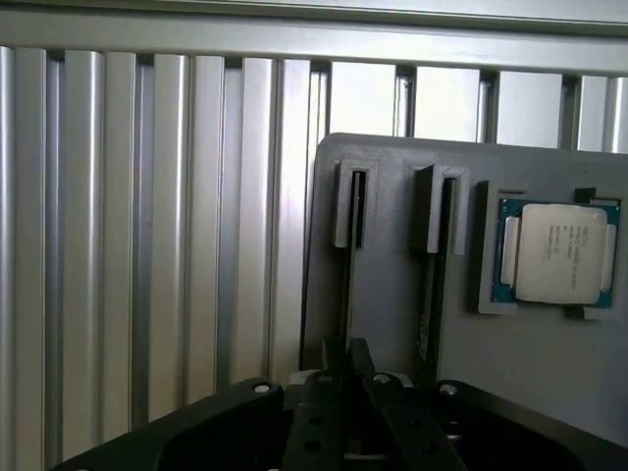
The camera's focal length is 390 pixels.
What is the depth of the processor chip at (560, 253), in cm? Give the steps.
Physical span ≈ 4.2 cm
Endpoints: (556, 303), (565, 206)
Span in pixels = √((565 − 556)² + (303 − 206)²) = 97 px
Depth = focal length × physical span / span in pixels = 390 × 4.2 / 97 = 16.9 cm
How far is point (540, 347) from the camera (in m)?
0.18
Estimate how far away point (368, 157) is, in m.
0.17
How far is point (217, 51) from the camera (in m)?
0.18
